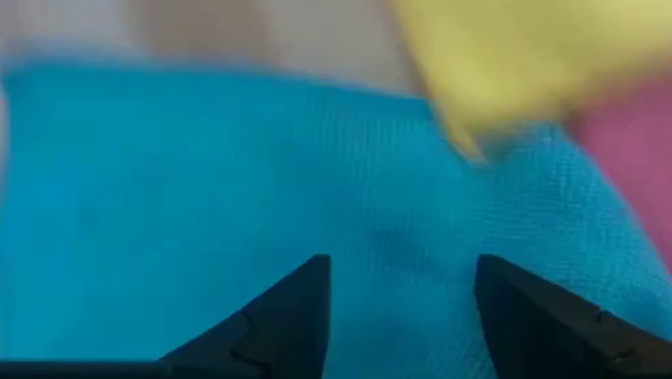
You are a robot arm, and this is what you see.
From where this photo was taken, how far away is the spot at pixel column 592, row 138? I need it in inches.

4.6

What's the depth to the spot at pixel column 284, row 305? I need it in inches.

3.0

In this picture, how far from the camera is the spot at pixel column 389, row 45? I need it in inches.

5.0

How far is the spot at pixel column 359, row 148 to the spot at pixel column 338, row 349? I need it in inches.

2.2

Between the spot at pixel column 592, row 138 and the spot at pixel column 564, row 212, what's the distance? I need it in inches.

1.0

In the actual world, the spot at pixel column 389, row 45 is how far from the spot at pixel column 284, row 305? I need it in inches.

3.3

Does the spot at pixel column 564, row 212 appear closer to the camera than the spot at pixel column 109, row 86 in this picture?

Yes.

